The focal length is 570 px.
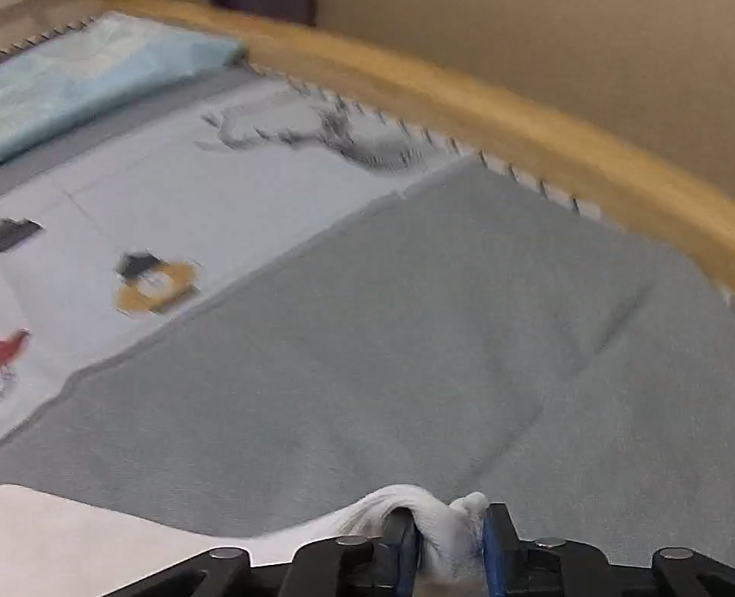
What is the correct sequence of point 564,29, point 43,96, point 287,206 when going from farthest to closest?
point 564,29 → point 43,96 → point 287,206

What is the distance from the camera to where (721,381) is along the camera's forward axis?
28.9 cm

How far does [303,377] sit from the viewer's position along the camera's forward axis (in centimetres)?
30.0

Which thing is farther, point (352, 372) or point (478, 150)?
point (478, 150)

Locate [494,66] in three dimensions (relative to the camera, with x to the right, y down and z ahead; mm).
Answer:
(205, -409, 925)

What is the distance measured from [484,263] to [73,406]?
0.885 feet

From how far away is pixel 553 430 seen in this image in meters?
0.27

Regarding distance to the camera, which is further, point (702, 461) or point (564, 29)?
point (564, 29)

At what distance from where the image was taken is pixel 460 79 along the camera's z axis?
55.5cm

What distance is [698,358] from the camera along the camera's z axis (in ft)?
1.00

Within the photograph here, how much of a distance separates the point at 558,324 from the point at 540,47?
690mm

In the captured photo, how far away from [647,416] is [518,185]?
0.25 metres

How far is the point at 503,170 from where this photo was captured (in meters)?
0.48

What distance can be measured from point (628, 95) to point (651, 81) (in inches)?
1.83

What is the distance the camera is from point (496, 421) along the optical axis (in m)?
0.27

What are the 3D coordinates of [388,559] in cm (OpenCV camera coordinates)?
(0.3, 4.6, 9.4)

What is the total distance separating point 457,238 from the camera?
398 millimetres

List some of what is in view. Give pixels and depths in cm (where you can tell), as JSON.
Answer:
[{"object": "wooden bed rail", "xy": [573, 137], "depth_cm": 46.3}, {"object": "garment", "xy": [434, 520]}]
